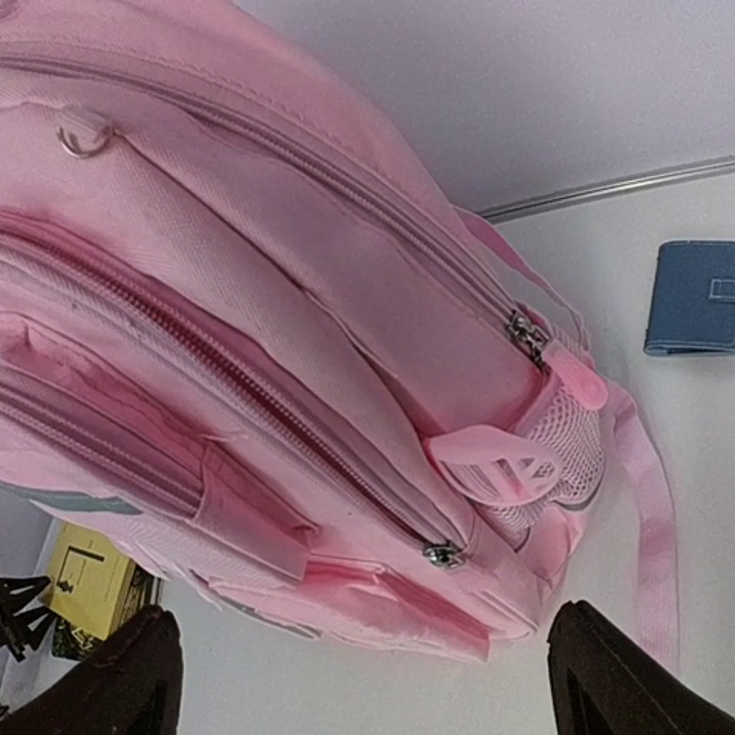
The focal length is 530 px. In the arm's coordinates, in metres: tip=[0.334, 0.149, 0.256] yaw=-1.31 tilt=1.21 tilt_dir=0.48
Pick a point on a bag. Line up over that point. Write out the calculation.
Bag: pixel (228, 339)
Spot straight below the gripper: (592, 681)
Offset right in the image ≈ -0.021 m
Offset up in the image ≈ 0.061 m
Image right, in the arm's axes = (cos(yaw), sin(yaw)) = (cos(-1.31), sin(-1.31)) = (0.258, -0.966)
Image up, in the arm's axes = (-sin(yaw), cos(yaw)) = (0.966, 0.258)
Move = offset right · image right + offset up · image up = -0.021 · (0.258, -0.966) + 0.061 · (0.966, 0.258) = (0.054, 0.036) m
Target = tip + move = (0.334, 0.149) + (0.054, 0.036) = (0.388, 0.185) m
Distance to move = √(0.054² + 0.036²) = 0.065 m
Lined up already (within 0.02 m)? 0.065 ≥ 0.02, so no
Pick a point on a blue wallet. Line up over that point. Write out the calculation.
Blue wallet: pixel (695, 299)
Spot straight below the gripper: (592, 681)
Offset right in the image ≈ 0.144 m
Offset up in the image ≈ 0.239 m
Image right, in the arm's axes = (cos(yaw), sin(yaw)) = (cos(-1.31), sin(-1.31)) = (0.258, -0.966)
Image up, in the arm's axes = (-sin(yaw), cos(yaw)) = (0.966, 0.258)
Move = offset right · image right + offset up · image up = 0.144 · (0.258, -0.966) + 0.239 · (0.966, 0.258) = (0.268, -0.077) m
Target = tip + move = (0.334, 0.149) + (0.268, -0.077) = (0.602, 0.072) m
Distance to move = √(0.268² + (-0.077)²) = 0.279 m
Lined up already (within 0.02 m)? 0.279 ≥ 0.02, so no
